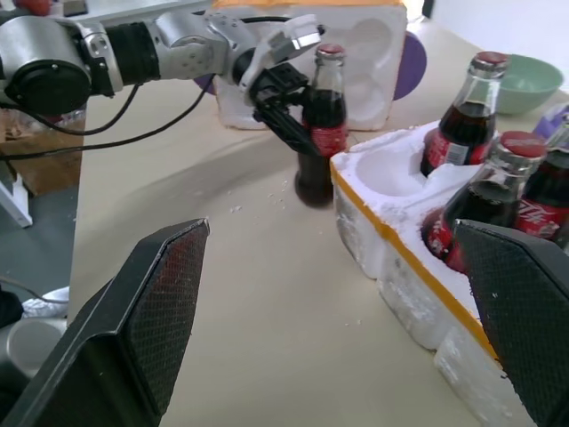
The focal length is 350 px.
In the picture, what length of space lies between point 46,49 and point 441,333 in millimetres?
384

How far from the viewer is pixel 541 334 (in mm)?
66

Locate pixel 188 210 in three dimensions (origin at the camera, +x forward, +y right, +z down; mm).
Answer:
(437, -115, -3)

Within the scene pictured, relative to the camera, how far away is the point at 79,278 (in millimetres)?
375

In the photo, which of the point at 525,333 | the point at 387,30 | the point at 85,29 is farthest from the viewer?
the point at 387,30

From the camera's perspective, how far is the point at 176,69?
0.356 m

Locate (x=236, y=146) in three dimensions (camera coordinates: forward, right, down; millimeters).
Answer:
(527, -65, -100)

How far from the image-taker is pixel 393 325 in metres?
0.318

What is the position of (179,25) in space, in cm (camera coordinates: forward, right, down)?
(34.3, -10.0, -18.5)

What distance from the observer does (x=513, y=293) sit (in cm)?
7.5

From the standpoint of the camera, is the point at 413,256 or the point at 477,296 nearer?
the point at 477,296

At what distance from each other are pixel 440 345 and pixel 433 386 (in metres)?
0.036

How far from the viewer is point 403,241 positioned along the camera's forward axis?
260 millimetres

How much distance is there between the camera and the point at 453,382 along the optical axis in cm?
26.5

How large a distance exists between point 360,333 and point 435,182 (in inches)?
6.00

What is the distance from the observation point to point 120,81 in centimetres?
33.4

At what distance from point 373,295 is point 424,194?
109 mm

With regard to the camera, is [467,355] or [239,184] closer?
[467,355]

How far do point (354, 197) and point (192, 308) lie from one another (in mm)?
239

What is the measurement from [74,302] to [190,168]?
0.225 metres

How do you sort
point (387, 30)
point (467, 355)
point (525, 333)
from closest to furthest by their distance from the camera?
1. point (525, 333)
2. point (467, 355)
3. point (387, 30)

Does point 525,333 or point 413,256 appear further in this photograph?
point 413,256

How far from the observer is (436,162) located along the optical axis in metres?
0.341
